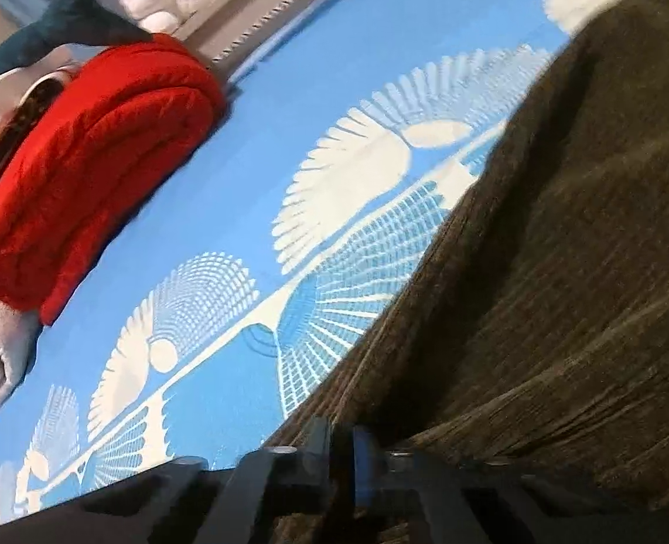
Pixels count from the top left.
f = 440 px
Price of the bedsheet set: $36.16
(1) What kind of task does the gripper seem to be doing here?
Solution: handling or folding fabric
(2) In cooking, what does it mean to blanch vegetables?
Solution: It means briefly boiling them and then cooling them quickly in ice water.
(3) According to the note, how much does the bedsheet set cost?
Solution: The bedsheet set costs $36.16.
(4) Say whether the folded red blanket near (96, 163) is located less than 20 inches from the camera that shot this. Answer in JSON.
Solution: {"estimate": false}
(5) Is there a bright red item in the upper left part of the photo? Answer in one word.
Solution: Yes
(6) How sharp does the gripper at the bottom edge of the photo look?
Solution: blurry and out of focus
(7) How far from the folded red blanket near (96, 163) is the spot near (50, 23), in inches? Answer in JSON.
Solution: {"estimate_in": 14}
